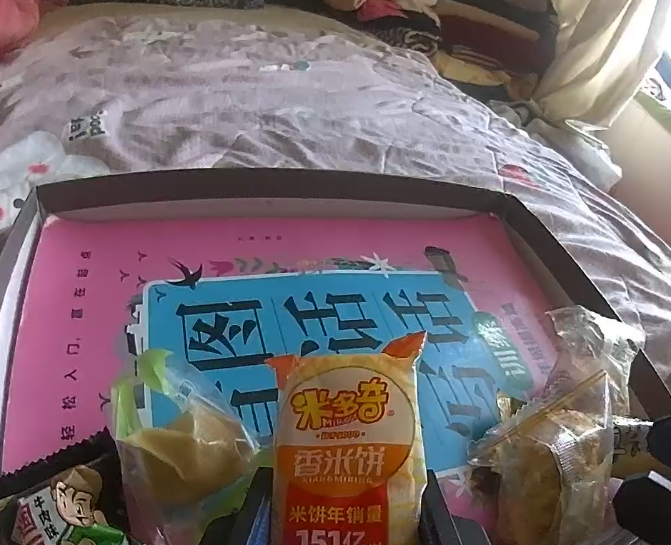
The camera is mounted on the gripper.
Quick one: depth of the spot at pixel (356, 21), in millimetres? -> 1452 millimetres.
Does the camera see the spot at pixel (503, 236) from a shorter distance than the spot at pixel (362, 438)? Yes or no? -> No.
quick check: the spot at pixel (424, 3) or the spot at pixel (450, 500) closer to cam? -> The spot at pixel (450, 500).
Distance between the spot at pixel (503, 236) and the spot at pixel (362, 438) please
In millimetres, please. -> 220 millimetres.
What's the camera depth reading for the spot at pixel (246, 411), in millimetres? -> 153 millimetres.
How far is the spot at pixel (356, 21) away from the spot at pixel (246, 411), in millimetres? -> 1641 millimetres.
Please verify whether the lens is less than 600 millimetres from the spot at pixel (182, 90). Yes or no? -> Yes.
